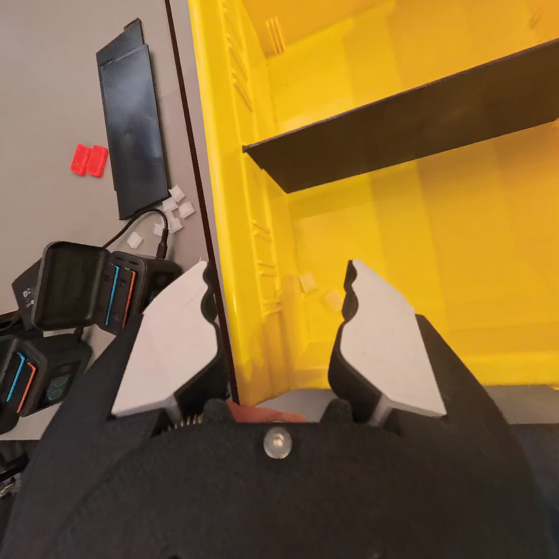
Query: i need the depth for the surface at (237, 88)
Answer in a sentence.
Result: Judging by eye, the surface at (237, 88) is 14.6 cm from the camera.
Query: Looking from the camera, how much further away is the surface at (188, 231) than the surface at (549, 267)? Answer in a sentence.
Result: From the camera, the surface at (188, 231) is more distant than the surface at (549, 267) by 10.1 cm.
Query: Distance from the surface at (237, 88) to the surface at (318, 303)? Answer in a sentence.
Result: As the crow flies, the surface at (318, 303) to the surface at (237, 88) is 15.9 cm.
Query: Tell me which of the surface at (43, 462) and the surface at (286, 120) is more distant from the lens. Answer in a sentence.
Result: From the camera's viewpoint, the farther of the surface at (43, 462) and the surface at (286, 120) is the surface at (286, 120).
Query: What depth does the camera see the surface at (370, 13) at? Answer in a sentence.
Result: The distance between the lens and the surface at (370, 13) is 18.8 cm.
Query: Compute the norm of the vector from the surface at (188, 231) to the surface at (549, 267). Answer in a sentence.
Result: The distance of the surface at (188, 231) from the surface at (549, 267) is about 29.5 cm.
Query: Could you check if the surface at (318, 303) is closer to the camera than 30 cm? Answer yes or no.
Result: Yes
